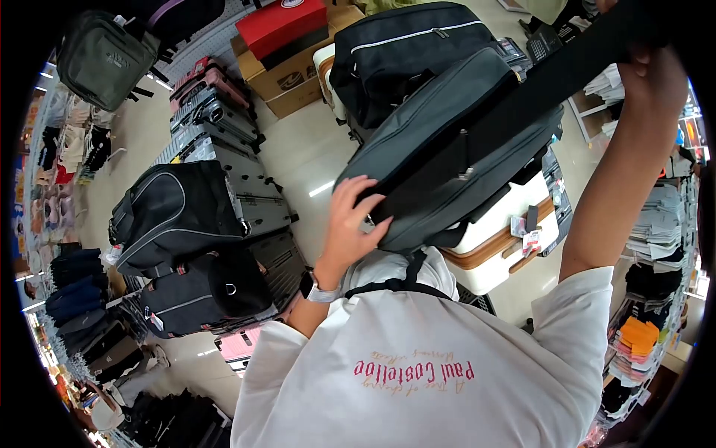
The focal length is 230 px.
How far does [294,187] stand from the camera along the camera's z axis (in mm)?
1280

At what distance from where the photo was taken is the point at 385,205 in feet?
1.135

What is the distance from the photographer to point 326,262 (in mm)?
355

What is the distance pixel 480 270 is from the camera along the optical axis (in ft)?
2.242

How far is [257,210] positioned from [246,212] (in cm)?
9.2

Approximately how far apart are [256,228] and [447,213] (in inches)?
27.36

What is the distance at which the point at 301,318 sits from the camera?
361mm

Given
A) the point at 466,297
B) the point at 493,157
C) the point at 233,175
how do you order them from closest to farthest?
the point at 493,157 → the point at 233,175 → the point at 466,297

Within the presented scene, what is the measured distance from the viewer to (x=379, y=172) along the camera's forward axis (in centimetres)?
36.7

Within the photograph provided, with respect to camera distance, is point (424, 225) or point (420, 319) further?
point (424, 225)

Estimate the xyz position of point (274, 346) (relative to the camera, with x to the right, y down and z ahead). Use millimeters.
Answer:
(-140, 198, 295)

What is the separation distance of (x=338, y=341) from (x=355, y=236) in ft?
0.496

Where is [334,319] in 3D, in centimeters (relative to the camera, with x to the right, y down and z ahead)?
(-4.8, 16.0, 33.6)

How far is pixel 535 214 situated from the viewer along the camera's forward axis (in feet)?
2.122

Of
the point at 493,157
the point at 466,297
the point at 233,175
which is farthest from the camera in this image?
the point at 466,297

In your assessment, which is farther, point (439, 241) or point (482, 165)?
point (439, 241)

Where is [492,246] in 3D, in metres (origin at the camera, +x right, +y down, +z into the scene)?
(0.408, 0.093, 0.657)

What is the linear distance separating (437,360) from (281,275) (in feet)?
2.669

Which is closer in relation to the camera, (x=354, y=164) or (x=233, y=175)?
(x=354, y=164)

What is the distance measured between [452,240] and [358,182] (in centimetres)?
19.9

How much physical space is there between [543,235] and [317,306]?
2.645 ft

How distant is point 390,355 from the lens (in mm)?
245

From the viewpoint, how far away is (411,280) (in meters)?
0.399
